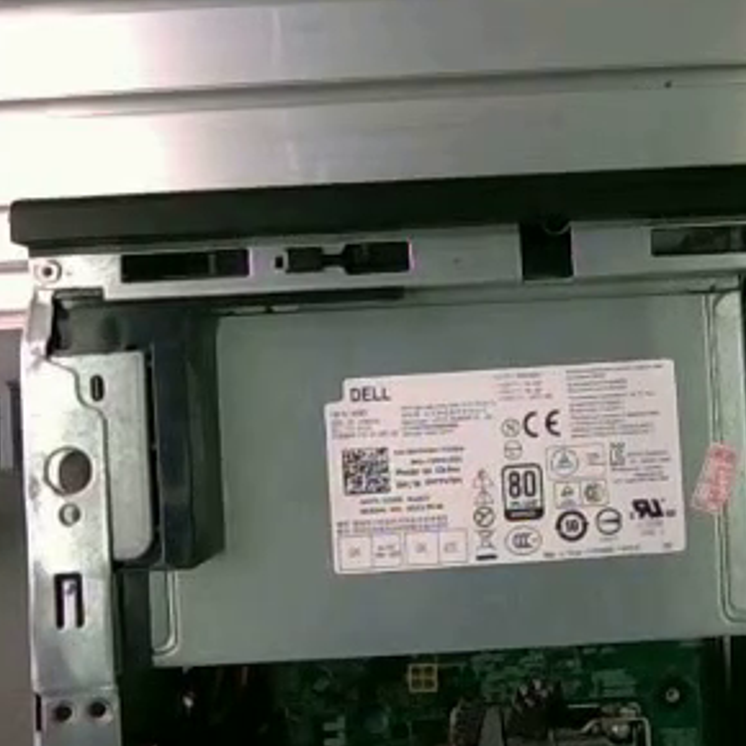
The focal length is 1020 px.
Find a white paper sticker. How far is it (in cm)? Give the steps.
Position in the image: (513, 464)
Opposite edges: (329, 478), (681, 454)
Size in the image = √((681 − 329)² + (478 − 454)²) = 353 px
Real size ≈ 7.7 cm
Depth = focal length × real size ÷ size in the image = 1020 × 7.7 ÷ 353 = 22.2 cm
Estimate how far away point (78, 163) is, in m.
0.381
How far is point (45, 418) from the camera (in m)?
0.208
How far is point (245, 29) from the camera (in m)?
0.383
